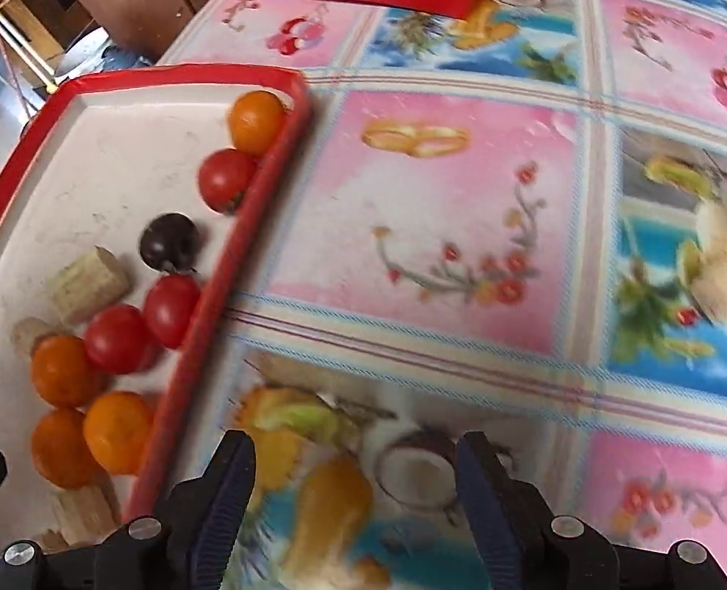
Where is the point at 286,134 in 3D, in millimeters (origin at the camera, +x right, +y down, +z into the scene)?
(-35, -74, 196)

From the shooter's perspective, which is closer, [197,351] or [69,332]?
[197,351]

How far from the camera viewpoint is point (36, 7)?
3.921 feet

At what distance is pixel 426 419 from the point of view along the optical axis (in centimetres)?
16.0

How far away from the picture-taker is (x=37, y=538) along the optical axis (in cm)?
16.1

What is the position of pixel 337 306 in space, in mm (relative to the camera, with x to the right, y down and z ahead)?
(-11, 5, 186)

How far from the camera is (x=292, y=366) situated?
18.0 centimetres

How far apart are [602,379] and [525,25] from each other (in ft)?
0.712

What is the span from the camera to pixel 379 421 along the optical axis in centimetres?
16.3

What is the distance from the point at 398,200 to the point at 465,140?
46 millimetres

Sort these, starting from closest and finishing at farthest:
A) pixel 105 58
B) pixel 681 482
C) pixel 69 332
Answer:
1. pixel 681 482
2. pixel 69 332
3. pixel 105 58

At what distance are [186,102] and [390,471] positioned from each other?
24.1 centimetres

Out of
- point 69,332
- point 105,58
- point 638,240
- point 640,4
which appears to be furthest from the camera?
point 105,58

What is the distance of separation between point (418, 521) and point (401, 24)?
0.278 m

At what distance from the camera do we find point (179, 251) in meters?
0.191

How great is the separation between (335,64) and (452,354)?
19.0 cm

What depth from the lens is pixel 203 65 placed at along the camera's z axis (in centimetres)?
22.1

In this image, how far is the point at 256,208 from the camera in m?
0.191

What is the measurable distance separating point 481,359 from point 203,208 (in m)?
0.152

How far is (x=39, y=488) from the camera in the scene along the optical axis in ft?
0.562

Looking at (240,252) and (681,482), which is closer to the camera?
(681,482)

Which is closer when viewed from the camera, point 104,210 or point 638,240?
point 638,240

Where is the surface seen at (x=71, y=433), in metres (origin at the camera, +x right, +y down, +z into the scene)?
(-0.122, 0.056, 0.154)
